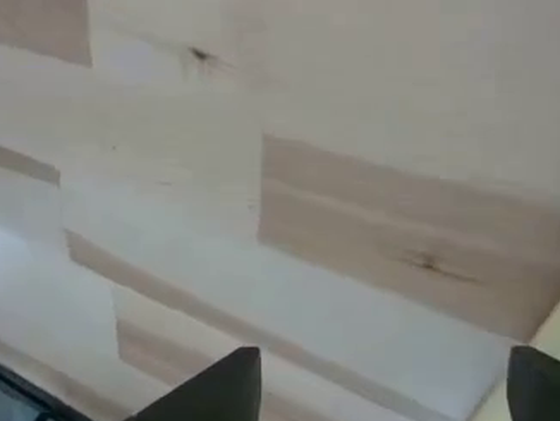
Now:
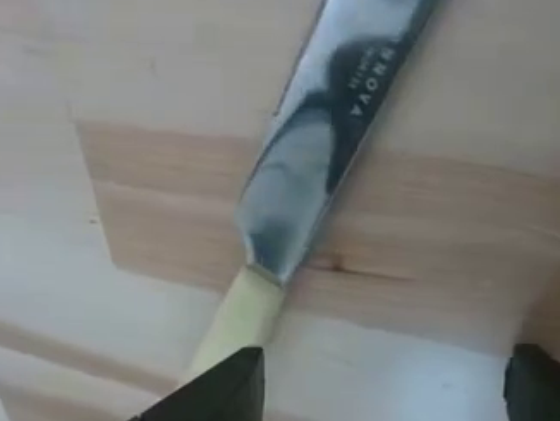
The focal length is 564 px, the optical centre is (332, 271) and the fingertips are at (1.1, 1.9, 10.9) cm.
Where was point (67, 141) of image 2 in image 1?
[252, 148]
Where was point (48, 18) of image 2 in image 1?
[271, 62]
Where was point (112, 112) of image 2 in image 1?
[296, 130]
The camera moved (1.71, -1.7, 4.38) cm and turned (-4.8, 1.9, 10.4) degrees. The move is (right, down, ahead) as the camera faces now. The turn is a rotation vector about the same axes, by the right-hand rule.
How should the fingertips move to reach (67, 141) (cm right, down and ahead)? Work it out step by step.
In image 1: (252, 148)
Lens distortion: small
With the camera's turn undone = (252, 148) rotated by (4.8, -1.9, -10.4) degrees = (205, 116)
Parallax in x = 205 - 67 = 138 px
Pixels from centre = 205 - 332 = -127 px
Depth = (focal length * move right - pixels from centre * move ahead) / parallax = (564 * 1.71 - (-127) * 4.38) / 138 = (964.44 - (-556.26)) / 138 = 1520.7 / 138 = 11.0 cm
Right of the camera = (x - centre x) * depth / focal length = (67 - 332) * 11.0 / 564 = -5.2 cm
Down from the camera = (y - centre y) * depth / focal length = (141 - 271) * 11.0 / 564 = -2.5 cm
Offset = (right, down, depth) - fingertips = (-5.2, -2.5, 11.0) - (1.1, 1.9, 10.9) = (-6.3, -4.4, 0.1) cm
Is that point where the fingertips would close? no
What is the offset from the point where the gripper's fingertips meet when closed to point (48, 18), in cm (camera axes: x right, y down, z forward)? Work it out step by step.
In image 1: (271, 62)
Lens distortion: small
With the camera's turn undone = (271, 62) rotated by (4.8, -1.9, -10.4) degrees = (207, 22)
Parallax in x = 207 - 48 = 159 px
Pixels from centre = 207 - 332 = -125 px
Depth = (focal length * move right - pixels from centre * move ahead) / parallax = (564 * 1.71 - (-125) * 4.38) / 159 = (964.44 - (-547.5)) / 159 = 1511.94 / 159 = 9.5 cm
Right of the camera = (x - centre x) * depth / focal length = (48 - 332) * 9.5 / 564 = -4.8 cm
Down from the camera = (y - centre y) * depth / focal length = (18 - 271) * 9.5 / 564 = -4.3 cm
Offset = (right, down, depth) - fingertips = (-4.8, -4.3, 9.5) - (1.1, 1.9, 10.9) = (-5.9, -6.2, -1.4) cm
Is that point where the fingertips would close? no
